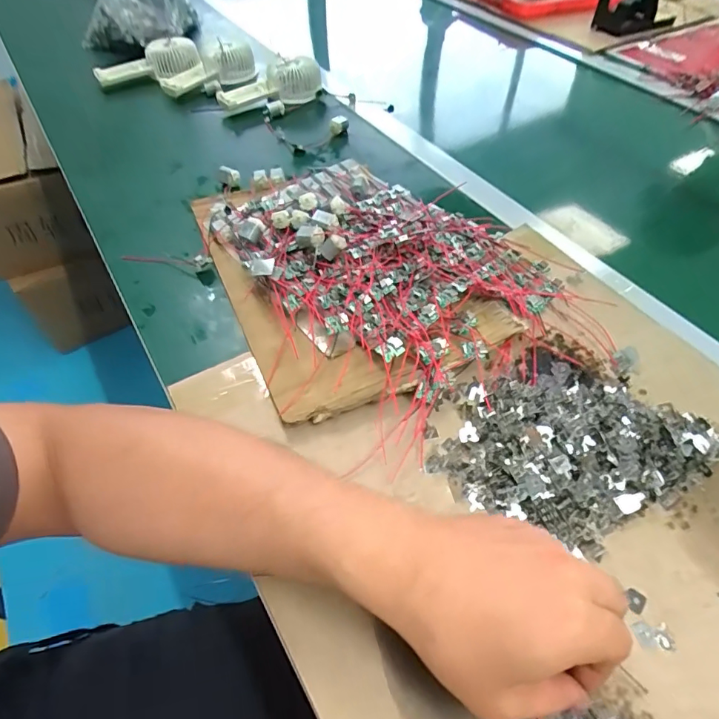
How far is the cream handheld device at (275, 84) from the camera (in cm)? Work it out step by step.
Edges: (216, 93), (321, 79)
Actual span ≈ 15.3 cm
Apparent span = √((321 − 216)² + (93 − 79)²) = 106 px
Focal length ≈ 480 px
Depth = focal length × actual span ÷ apparent span = 480 × 15.3 ÷ 106 = 69.3 cm
